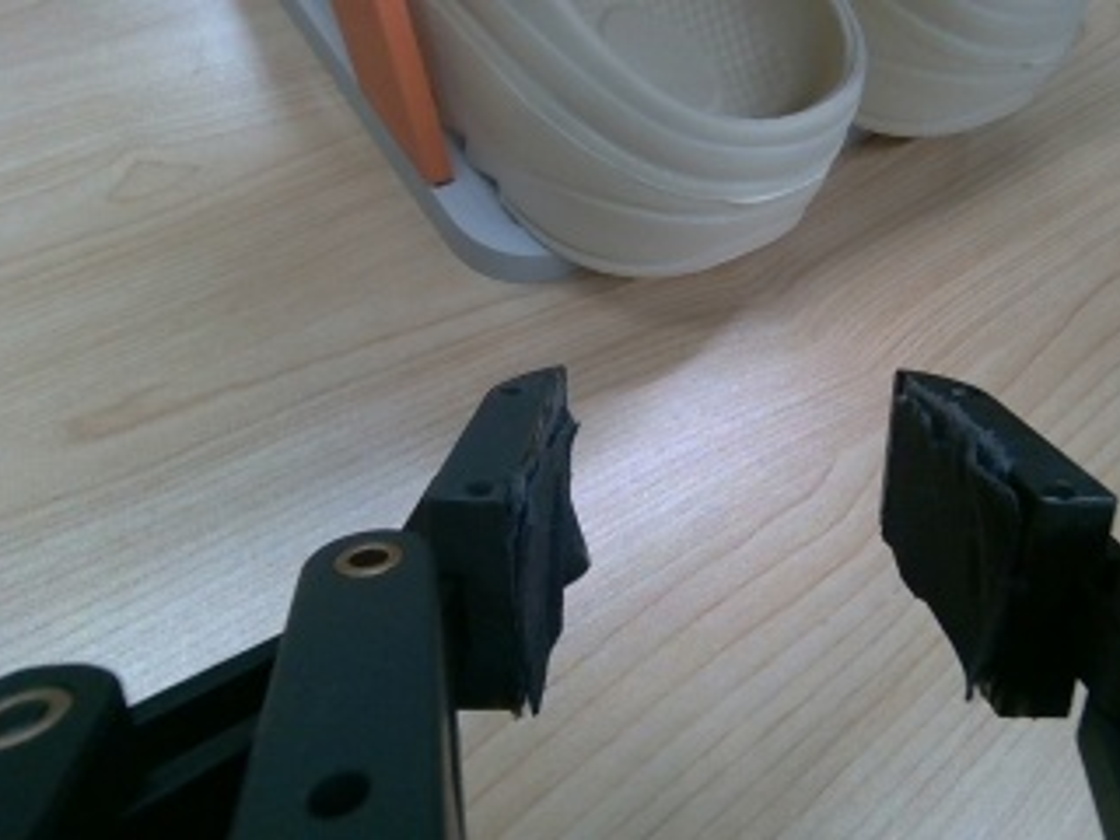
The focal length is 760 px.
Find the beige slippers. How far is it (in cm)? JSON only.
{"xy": [666, 120], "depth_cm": 15.3}
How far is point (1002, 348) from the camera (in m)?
0.23
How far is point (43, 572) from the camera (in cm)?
14.7
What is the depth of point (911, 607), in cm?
19.0
